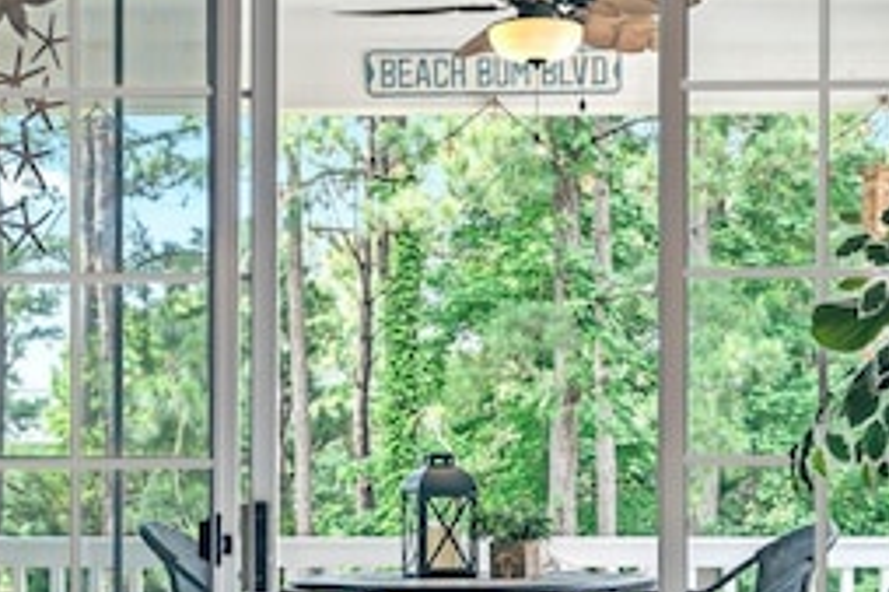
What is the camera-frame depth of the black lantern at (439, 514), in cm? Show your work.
Opposite edges: (439, 452), (442, 577)
True size across the line of sight: about 35.5 cm
Apparent size = sqrt((442 - 439)^2 + (577 - 452)^2) = 125 px
Focal length: about 1860 px
Distance = focal length * true size / apparent size = 1860 * 35.5 / 125 = 528.2 cm
